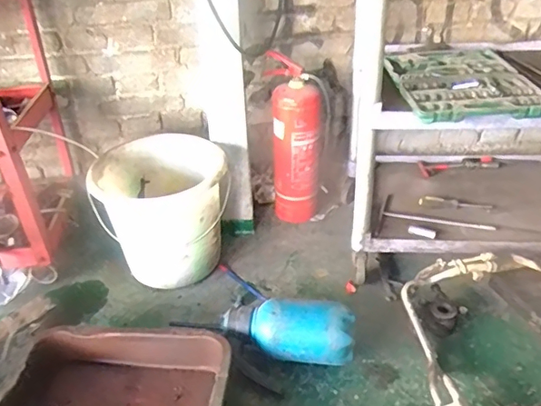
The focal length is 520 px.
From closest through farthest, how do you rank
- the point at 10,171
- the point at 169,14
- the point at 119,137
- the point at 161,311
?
the point at 10,171 → the point at 161,311 → the point at 169,14 → the point at 119,137

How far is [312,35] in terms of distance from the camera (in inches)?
56.28

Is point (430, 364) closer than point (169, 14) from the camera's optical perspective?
Yes

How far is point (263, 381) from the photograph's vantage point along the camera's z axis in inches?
41.65

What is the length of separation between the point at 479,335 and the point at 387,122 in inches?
20.22

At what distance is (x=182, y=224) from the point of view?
4.020 feet

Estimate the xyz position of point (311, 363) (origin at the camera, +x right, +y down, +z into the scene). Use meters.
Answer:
(0.087, 0.340, 1.087)

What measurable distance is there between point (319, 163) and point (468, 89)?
53.6 cm

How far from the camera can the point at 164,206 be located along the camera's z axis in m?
1.224

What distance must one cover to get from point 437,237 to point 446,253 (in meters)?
0.047

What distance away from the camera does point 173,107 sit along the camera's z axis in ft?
4.868

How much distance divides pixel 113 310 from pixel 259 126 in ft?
2.215

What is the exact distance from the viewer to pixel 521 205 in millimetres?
1341

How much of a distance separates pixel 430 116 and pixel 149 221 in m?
0.682

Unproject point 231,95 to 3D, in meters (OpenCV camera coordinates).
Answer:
(-0.100, -0.276, 1.344)

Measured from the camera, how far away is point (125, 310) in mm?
1229

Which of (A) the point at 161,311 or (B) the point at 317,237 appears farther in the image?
(B) the point at 317,237

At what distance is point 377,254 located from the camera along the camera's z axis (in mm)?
1307

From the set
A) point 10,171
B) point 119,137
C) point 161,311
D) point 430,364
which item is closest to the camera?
point 430,364

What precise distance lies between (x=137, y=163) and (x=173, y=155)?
98 mm

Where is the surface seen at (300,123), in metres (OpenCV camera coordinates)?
(0.078, -0.209, 1.387)

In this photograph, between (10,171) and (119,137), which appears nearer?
(10,171)

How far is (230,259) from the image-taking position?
1448 mm
